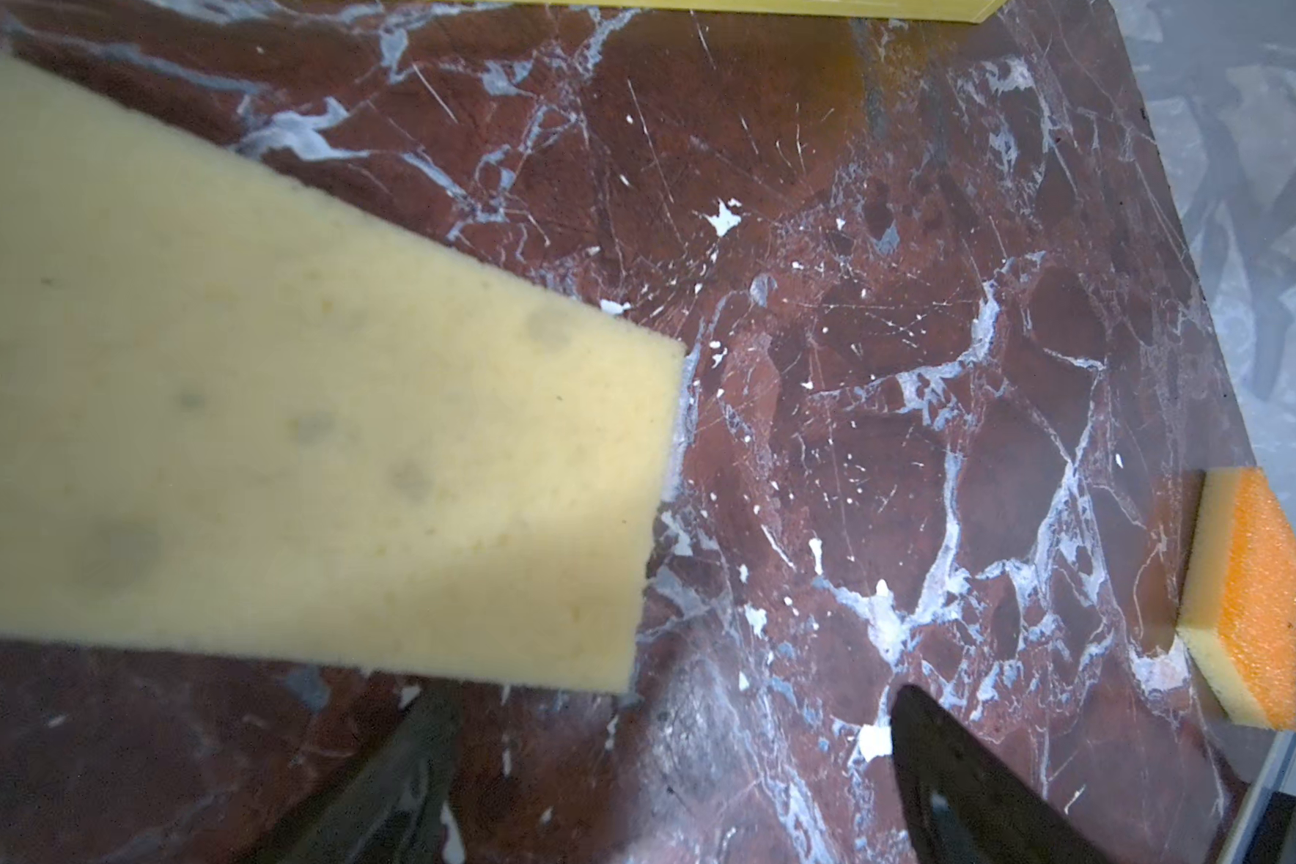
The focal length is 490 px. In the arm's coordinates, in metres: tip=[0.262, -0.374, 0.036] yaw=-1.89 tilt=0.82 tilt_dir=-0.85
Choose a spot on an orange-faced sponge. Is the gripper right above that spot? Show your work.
Orange-faced sponge: pixel (1242, 596)
Going straight down, the gripper lands at: (616, 689)
Gap right in the picture ≈ 0.324 m
Gap up in the picture ≈ 0.007 m
Picture right, in the arm's axes = (cos(yaw), sin(yaw)) = (cos(-1.89), sin(-1.89)) = (-0.314, -0.949)
Picture up, in the arm's axes = (-sin(yaw), cos(yaw)) = (0.949, -0.314)
Move = gap right × picture right + gap up × picture up = 0.324 × (-0.314, -0.949) + 0.007 × (0.949, -0.314) = (-0.095, -0.310) m
Target = tip + move = (0.262, -0.374) + (-0.095, -0.310) = (0.167, -0.684) m
Distance to move = √((-0.095)² + (-0.310)²) = 0.324 m
Lined up (within 0.02 m)? 0.324 ≥ 0.02, so no
